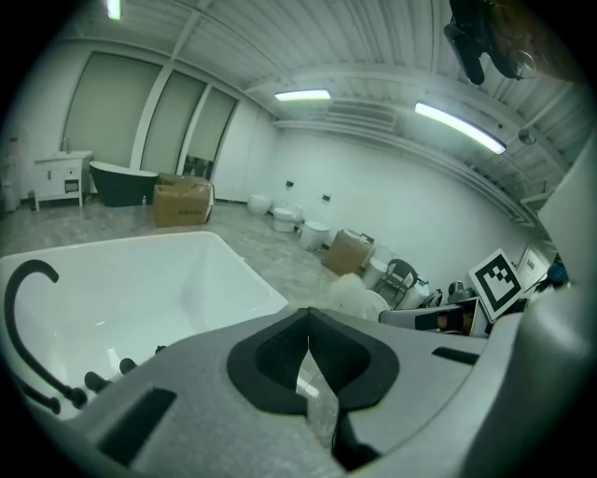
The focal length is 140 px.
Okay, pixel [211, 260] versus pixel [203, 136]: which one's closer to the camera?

Pixel [211, 260], by the look of it.

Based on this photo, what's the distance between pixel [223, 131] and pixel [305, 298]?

Close to 4.06 metres.

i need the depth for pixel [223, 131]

About 2.71 metres.

